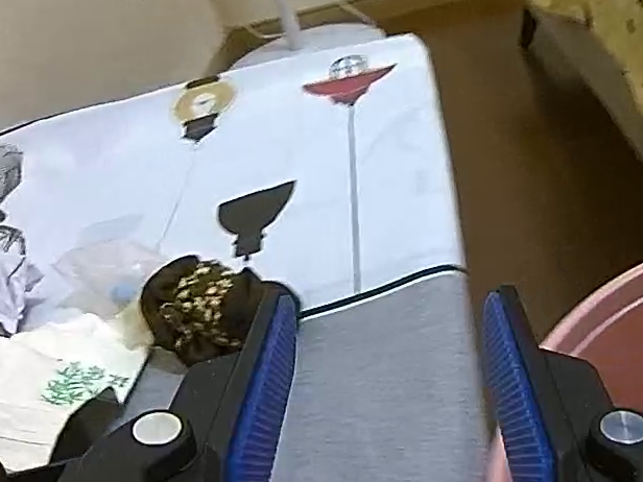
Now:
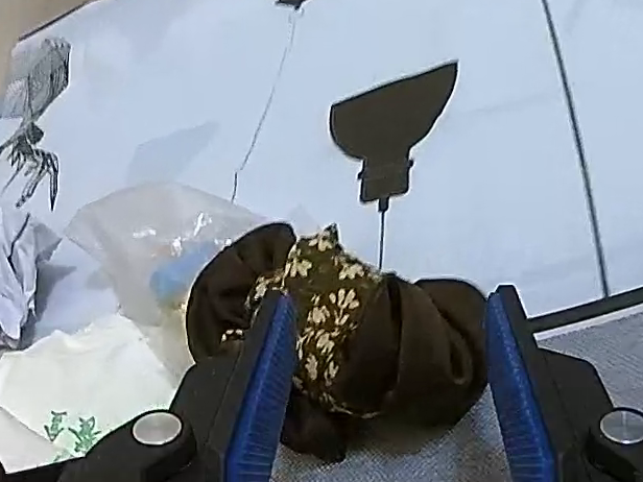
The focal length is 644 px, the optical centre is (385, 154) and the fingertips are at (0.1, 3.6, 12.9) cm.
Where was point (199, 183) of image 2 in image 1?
[138, 241]
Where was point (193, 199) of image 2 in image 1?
[135, 250]
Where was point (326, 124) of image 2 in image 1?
[215, 215]
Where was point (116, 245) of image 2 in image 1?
[88, 275]
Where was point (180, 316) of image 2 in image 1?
[134, 306]
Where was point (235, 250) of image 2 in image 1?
[168, 267]
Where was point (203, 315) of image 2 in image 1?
[148, 299]
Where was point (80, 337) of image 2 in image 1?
[67, 324]
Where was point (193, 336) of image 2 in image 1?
[145, 314]
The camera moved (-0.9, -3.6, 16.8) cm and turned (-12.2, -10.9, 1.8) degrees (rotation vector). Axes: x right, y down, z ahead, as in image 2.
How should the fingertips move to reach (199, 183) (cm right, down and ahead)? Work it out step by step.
Same point in image 1: (138, 241)
Lens distortion: too large to triangulate
Estimated depth ≈ 27.1 cm
Right of the camera ≈ -8.1 cm
Down from the camera ≈ 1.2 cm
Offset = (right, down, depth) − fingertips = (-8.1, 1.2, 27.1) − (0.1, 3.6, 12.9) = (-8.2, -2.4, 14.2) cm
Would closing now pinch that exact spot? no
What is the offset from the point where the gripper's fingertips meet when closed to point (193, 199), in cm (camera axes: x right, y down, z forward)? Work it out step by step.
Same point in image 1: (135, 250)
Lens distortion: too large to triangulate
Estimated depth ≈ 23.0 cm
Right of the camera ≈ -7.1 cm
Down from the camera ≈ 1.7 cm
Offset = (right, down, depth) − fingertips = (-7.1, 1.7, 23.0) − (0.1, 3.6, 12.9) = (-7.2, -1.9, 10.1) cm
Would closing now pinch that exact spot? no
